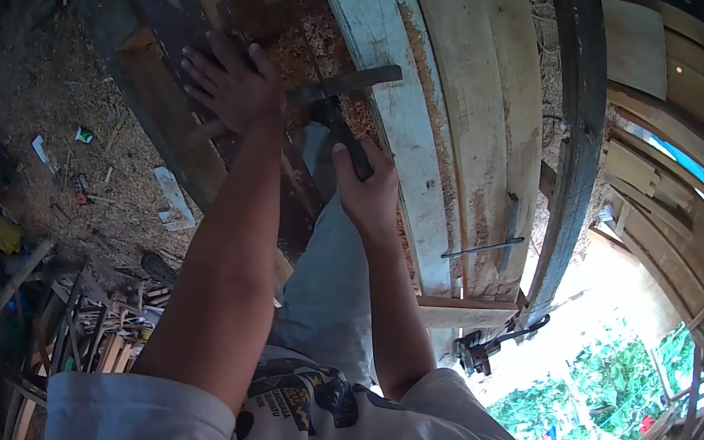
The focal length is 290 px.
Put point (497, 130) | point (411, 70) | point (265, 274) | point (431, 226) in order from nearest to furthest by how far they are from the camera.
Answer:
point (265, 274) → point (411, 70) → point (497, 130) → point (431, 226)

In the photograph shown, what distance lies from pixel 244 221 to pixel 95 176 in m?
1.325

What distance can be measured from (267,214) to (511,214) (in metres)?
0.610

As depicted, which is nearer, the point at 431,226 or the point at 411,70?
the point at 411,70

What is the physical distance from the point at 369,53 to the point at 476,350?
118.5cm

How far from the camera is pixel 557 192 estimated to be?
70.9cm

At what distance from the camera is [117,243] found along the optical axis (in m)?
1.207

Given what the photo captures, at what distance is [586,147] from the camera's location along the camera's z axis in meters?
0.569

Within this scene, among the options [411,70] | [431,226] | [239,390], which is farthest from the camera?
[431,226]

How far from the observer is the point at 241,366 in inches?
6.76

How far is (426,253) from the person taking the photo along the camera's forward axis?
2.390 feet

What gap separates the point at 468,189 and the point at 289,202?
39.3 cm

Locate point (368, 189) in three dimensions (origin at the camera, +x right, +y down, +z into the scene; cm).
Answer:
(2.0, -3.7, 34.9)

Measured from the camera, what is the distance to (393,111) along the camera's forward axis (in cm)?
48.4

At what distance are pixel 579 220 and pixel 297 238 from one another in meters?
0.892

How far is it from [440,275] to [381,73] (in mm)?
579

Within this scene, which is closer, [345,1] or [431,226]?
[345,1]

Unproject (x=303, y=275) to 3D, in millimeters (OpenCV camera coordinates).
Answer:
(-91, 103, 531)

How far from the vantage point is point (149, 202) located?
1.102 meters

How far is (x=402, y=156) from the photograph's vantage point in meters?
0.541

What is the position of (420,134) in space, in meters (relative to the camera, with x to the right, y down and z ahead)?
(0.129, -0.161, 0.518)

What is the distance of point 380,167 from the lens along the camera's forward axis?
1.161ft

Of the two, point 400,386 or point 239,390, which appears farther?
point 400,386
